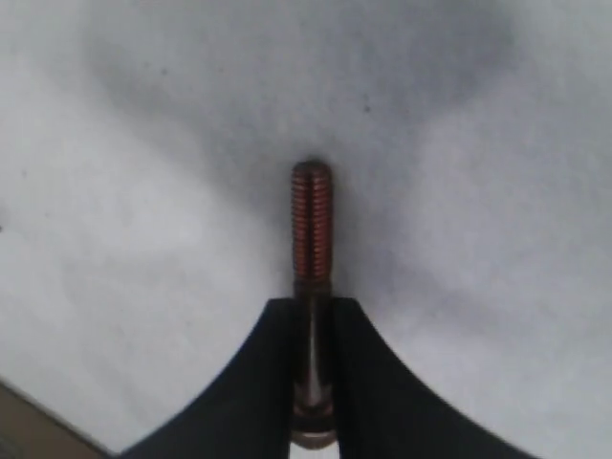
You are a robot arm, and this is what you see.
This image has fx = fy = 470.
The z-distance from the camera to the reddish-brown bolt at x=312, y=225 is 104 millimetres.
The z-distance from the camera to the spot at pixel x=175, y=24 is 105 millimetres.
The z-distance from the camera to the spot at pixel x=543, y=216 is 95 millimetres.
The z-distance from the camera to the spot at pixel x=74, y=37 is 116 millimetres.
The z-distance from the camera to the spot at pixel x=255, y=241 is 125 millimetres.
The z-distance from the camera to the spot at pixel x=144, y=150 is 124 millimetres.
